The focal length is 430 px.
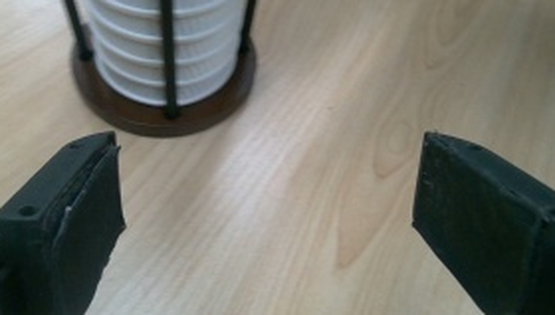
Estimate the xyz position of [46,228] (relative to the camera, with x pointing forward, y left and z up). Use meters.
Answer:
(0.063, 0.036, -0.011)

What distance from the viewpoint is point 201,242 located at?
0.20 metres

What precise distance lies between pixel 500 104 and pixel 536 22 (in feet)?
0.34

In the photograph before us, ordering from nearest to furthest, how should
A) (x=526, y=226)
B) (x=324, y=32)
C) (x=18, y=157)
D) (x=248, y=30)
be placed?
(x=526, y=226)
(x=18, y=157)
(x=248, y=30)
(x=324, y=32)

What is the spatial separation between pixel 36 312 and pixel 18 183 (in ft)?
0.52

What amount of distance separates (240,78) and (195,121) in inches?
1.58

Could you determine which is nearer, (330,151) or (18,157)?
(18,157)

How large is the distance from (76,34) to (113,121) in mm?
51

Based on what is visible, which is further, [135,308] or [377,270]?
[377,270]

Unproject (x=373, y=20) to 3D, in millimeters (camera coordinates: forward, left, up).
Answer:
(311, -67, 97)

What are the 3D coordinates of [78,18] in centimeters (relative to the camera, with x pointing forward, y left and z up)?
(20.7, 10.3, 7.1)

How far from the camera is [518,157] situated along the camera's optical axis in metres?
0.27

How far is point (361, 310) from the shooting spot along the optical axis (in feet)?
0.65

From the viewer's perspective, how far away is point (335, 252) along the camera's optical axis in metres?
0.21

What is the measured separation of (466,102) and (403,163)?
0.07 meters

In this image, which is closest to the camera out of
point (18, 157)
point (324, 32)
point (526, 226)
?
point (526, 226)

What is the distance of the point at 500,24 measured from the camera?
333mm

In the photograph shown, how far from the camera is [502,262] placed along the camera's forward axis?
79 mm

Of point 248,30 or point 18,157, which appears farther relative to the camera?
point 248,30

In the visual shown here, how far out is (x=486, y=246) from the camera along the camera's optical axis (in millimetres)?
82

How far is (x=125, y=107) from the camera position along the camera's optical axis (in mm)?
218

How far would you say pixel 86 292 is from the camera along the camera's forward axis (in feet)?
0.25

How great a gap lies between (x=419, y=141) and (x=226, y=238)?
0.13 metres
